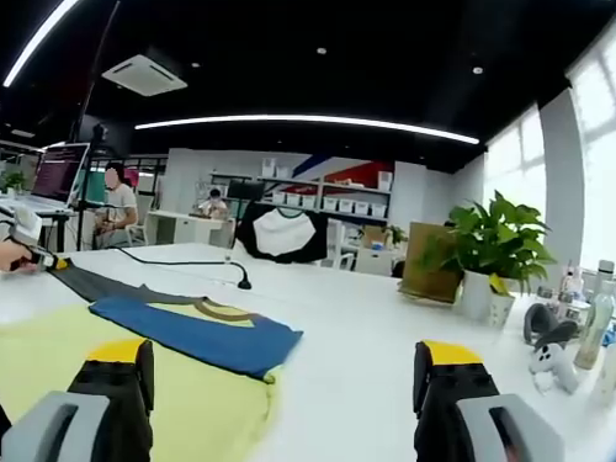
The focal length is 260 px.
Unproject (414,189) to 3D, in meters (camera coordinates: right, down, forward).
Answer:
(2.199, -0.845, 4.986)

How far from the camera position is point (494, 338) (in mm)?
447

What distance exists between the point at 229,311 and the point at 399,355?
12.22 inches

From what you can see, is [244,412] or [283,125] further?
[283,125]

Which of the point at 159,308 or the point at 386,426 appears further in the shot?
the point at 159,308

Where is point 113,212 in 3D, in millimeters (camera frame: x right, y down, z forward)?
(-1836, -173, 1972)

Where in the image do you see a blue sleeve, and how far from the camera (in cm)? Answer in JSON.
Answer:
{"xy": [207, 329], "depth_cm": 35.9}

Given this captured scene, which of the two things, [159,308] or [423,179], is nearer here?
[159,308]

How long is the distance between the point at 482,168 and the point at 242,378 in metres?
4.681

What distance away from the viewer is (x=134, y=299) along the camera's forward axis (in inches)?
15.27

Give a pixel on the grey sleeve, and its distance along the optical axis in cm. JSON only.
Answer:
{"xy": [96, 281], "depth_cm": 41.2}

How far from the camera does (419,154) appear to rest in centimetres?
498.4

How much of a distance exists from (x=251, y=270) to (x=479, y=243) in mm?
731

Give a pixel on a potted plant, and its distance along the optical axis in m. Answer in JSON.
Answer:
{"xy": [490, 247], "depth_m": 0.561}

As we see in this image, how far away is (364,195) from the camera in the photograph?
5098 mm

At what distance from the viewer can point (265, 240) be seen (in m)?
1.277

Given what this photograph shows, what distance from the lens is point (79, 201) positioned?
1.426 m

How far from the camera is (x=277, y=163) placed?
5.280 m

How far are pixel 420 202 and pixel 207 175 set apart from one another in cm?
456.7

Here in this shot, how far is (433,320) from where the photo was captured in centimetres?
56.6
